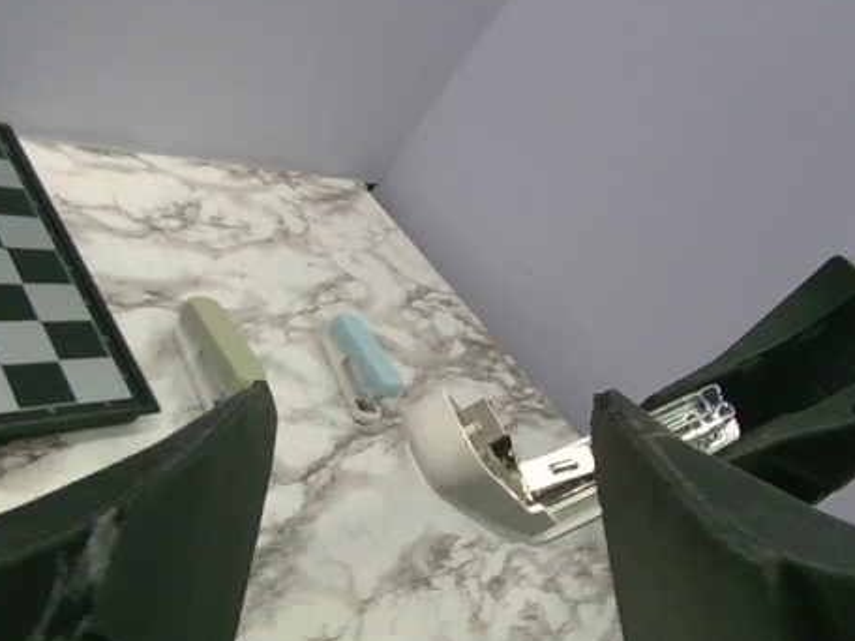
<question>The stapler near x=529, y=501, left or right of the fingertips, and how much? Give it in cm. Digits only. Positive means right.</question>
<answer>2.9</answer>
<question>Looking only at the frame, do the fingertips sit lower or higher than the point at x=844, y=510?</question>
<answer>higher</answer>
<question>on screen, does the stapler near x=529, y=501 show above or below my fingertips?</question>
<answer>below</answer>
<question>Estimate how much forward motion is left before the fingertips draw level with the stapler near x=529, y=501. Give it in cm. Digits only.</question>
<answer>3.1</answer>
